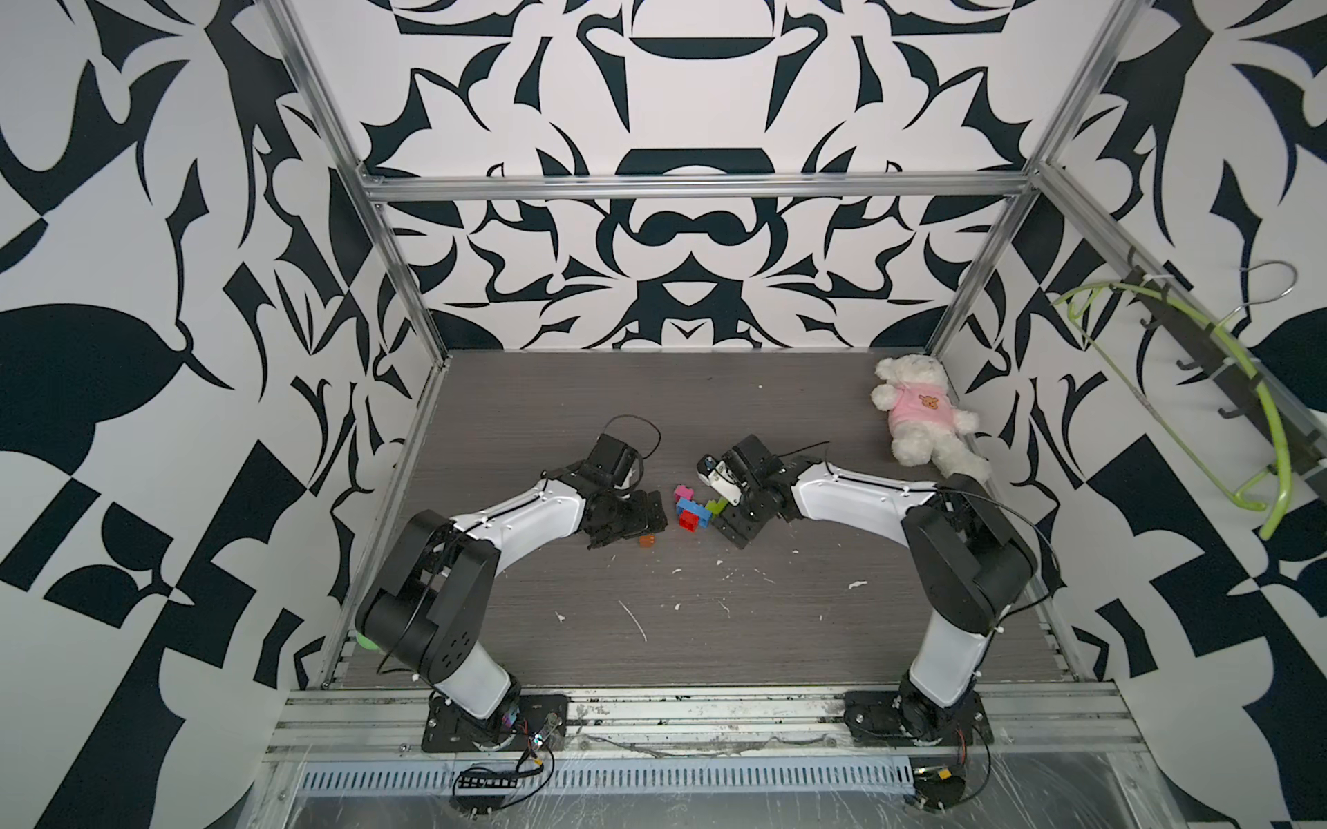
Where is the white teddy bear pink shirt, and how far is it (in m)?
(927, 424), 1.002 m
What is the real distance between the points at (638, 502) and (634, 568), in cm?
15.0
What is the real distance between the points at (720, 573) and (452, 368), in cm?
75.6
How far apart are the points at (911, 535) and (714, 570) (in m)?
0.459
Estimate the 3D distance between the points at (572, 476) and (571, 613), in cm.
29.5
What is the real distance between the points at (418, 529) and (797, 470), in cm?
45.6
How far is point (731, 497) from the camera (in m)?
0.856
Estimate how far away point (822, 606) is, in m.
0.862
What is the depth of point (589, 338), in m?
1.238
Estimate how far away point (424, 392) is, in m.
1.215
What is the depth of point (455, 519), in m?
0.507
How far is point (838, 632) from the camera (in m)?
0.842
